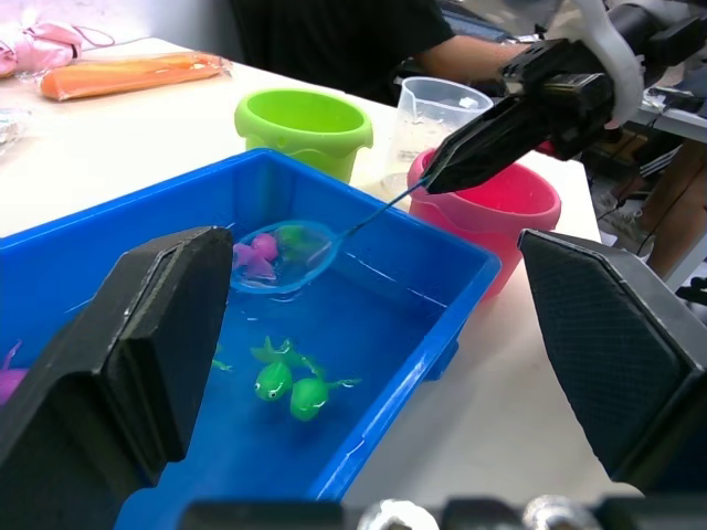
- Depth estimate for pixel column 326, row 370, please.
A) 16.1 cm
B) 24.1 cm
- B
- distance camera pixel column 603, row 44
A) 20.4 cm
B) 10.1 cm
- A
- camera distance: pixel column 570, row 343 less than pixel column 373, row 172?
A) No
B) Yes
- B
